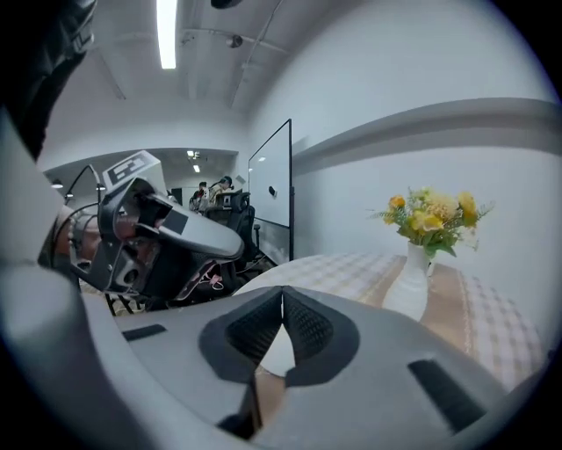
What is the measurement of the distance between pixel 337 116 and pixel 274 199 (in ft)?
3.01

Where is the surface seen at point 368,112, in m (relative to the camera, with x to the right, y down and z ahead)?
(0.529, -0.679, 0.581)

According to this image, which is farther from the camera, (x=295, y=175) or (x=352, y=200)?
(x=295, y=175)

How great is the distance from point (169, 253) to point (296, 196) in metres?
1.46

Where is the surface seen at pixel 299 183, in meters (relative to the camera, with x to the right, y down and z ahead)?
(0.197, -0.448, 1.428)

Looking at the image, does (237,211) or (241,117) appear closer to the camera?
(237,211)

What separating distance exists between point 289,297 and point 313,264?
566 millimetres

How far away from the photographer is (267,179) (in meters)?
1.46

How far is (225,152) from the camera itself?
255.1 cm

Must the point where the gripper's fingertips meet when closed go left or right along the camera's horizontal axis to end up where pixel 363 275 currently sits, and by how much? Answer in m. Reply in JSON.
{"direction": "right", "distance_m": 0.337}

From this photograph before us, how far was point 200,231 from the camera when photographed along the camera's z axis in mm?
118

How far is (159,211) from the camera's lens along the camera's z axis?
0.11 m

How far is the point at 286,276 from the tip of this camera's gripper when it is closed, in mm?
448

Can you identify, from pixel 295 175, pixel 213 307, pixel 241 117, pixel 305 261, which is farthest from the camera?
pixel 241 117

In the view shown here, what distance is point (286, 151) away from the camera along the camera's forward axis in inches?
42.36

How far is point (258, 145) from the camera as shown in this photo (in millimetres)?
2152

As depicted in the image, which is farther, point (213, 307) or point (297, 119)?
point (297, 119)

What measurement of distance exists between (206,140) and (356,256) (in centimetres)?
312.6

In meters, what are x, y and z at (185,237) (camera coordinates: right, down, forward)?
(-0.091, 0.014, 0.108)

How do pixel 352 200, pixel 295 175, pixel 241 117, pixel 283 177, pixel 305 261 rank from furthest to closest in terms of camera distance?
pixel 241 117 > pixel 295 175 > pixel 283 177 > pixel 352 200 > pixel 305 261

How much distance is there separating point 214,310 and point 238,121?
3.45 m

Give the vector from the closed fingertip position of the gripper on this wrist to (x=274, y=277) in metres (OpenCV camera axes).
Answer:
(-0.025, 0.167, 0.410)

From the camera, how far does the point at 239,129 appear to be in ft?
8.14

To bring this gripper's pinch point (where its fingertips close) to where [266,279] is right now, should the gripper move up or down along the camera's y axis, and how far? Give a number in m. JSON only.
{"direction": "down", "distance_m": 0.169}

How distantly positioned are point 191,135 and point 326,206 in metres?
2.88

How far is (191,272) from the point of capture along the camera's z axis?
13.0 cm

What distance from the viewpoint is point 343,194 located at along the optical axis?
96.4cm
